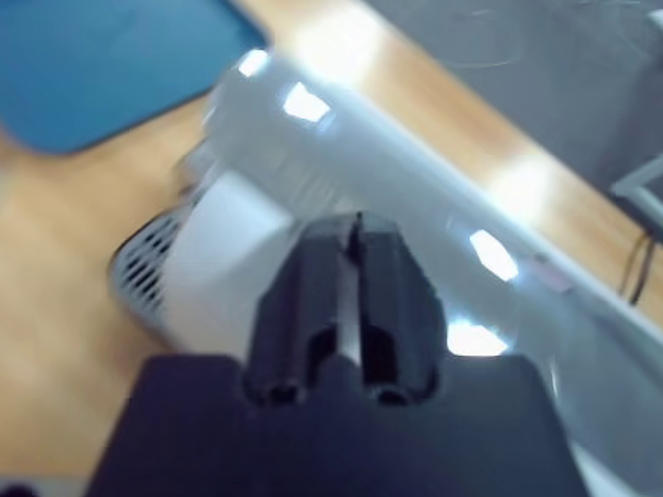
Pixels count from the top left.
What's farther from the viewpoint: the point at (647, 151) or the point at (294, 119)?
The point at (647, 151)
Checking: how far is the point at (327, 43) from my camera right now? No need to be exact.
46 cm
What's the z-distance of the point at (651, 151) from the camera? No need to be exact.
186 cm
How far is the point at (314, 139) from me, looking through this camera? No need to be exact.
12 cm
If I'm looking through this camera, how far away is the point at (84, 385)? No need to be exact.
28 cm
